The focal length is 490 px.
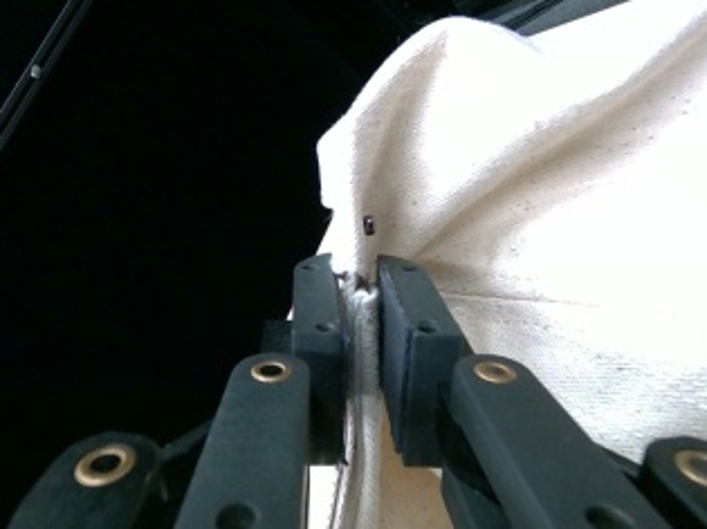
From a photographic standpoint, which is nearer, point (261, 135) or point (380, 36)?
point (261, 135)

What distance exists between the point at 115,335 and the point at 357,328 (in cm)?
103.2

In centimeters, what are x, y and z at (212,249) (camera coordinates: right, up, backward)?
(-32.1, 3.3, -108.5)

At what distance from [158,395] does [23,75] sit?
69.8 cm

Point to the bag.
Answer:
[602, 254]

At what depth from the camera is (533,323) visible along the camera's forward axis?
153 mm

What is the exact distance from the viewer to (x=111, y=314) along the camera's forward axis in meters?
0.979

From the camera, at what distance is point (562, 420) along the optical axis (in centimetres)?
6.4

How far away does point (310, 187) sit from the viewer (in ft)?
3.974

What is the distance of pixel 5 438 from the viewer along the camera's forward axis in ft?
2.943

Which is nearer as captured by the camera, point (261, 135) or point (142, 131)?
point (142, 131)

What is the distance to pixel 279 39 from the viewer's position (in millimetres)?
1134

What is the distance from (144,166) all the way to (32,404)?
0.530m

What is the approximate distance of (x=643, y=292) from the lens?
0.140 meters

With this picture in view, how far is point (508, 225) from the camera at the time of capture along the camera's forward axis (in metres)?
0.147

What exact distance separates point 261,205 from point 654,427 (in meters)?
1.070

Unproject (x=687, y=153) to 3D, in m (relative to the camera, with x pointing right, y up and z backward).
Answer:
(0.084, 0.028, -0.129)

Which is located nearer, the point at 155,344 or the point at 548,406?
the point at 548,406
